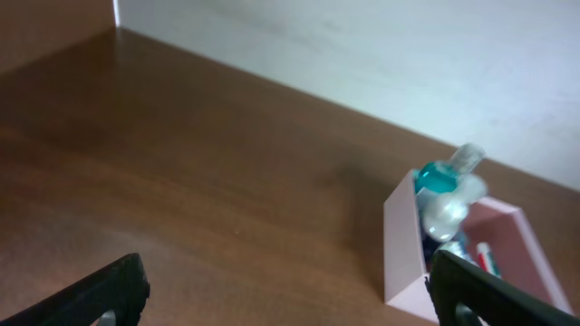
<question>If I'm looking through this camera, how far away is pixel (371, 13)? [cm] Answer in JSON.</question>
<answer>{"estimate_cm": 61.1}</answer>
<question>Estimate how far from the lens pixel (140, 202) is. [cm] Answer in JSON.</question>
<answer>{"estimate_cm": 39.8}</answer>
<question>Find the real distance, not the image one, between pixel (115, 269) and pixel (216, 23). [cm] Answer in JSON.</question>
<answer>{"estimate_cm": 72.2}</answer>
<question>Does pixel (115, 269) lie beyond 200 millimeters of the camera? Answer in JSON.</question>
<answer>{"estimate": false}</answer>
